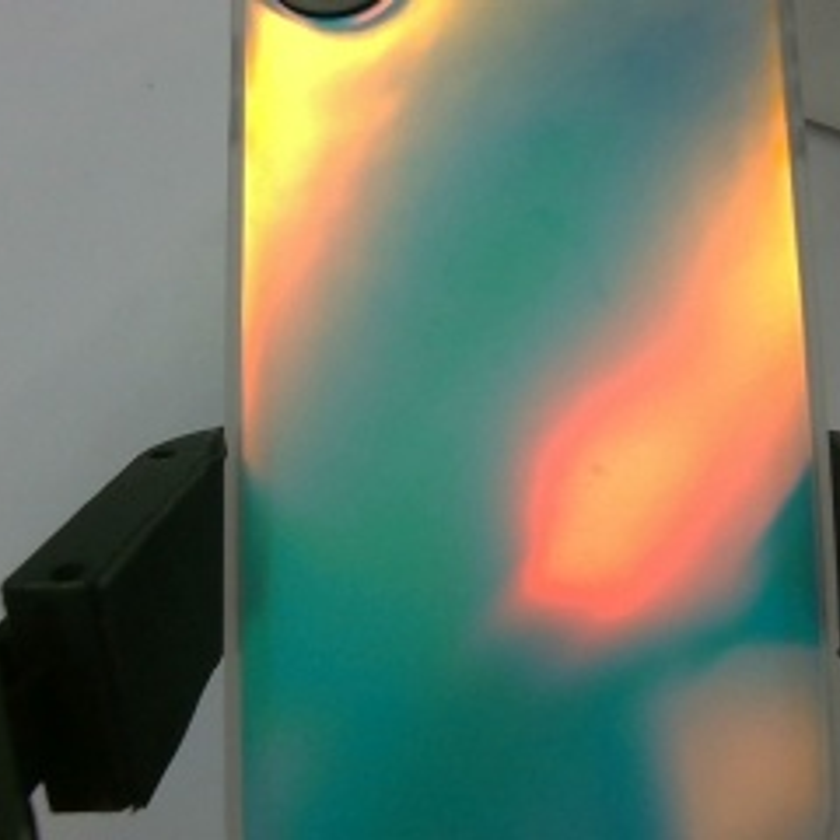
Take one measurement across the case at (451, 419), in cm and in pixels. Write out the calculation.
Physical size: about 6.2 cm
Edges: (236, 419), (817, 419)
Apparent size = 817 - 236 = 581 px
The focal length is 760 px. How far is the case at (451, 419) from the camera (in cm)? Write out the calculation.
Distance from the camera = focal length * physical size / apparent size = 760 * 6.2 / 581 = 8.1 cm
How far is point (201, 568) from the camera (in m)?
0.083
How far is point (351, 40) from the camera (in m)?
0.084
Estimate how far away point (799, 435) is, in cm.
8.1
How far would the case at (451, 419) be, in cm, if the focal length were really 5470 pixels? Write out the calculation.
Distance from the camera = focal length * physical size / apparent size = 5470 * 6.2 / 581 = 58.4 cm
